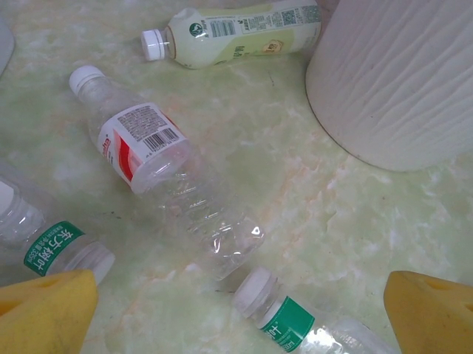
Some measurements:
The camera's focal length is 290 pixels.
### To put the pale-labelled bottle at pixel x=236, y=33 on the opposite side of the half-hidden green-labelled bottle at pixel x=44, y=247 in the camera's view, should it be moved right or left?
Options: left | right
left

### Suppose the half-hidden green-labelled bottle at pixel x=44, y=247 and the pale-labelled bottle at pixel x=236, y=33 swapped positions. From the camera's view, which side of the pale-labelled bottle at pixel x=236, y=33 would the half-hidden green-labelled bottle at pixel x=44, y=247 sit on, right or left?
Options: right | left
right

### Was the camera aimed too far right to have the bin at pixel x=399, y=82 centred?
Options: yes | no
no

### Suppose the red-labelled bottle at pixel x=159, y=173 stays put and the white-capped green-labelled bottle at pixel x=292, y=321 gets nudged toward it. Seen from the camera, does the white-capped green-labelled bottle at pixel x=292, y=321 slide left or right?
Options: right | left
left

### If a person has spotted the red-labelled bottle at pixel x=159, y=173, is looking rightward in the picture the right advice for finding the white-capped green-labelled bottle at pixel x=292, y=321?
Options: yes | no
yes

